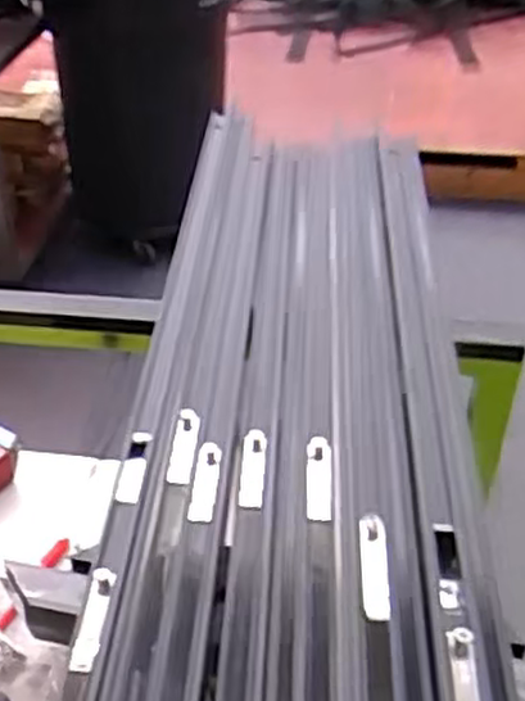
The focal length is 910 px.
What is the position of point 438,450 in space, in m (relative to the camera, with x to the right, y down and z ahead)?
(0.185, 0.109, 0.979)

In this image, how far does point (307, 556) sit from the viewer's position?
623 millimetres

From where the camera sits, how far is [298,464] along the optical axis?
27.69 inches

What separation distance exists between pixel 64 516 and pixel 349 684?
0.56 metres

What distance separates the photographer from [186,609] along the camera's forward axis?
60.4 centimetres

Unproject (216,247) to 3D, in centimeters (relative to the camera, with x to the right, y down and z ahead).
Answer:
(-5.4, -11.4, 104.3)

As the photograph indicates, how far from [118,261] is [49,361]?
0.36 m

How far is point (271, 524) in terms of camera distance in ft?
2.19

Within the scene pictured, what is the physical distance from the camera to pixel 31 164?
2.72 metres

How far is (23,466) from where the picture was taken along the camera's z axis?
1.10 metres

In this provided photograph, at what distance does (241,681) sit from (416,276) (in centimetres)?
54.9

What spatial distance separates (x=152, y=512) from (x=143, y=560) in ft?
0.17

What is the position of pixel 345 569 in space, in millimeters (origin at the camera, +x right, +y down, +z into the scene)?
(56, 150, 610)

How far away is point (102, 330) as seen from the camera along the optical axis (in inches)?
38.19

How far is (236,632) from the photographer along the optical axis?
59.5 cm

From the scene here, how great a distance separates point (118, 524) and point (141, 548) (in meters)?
0.04

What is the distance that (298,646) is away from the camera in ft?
1.89

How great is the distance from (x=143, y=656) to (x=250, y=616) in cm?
7.8
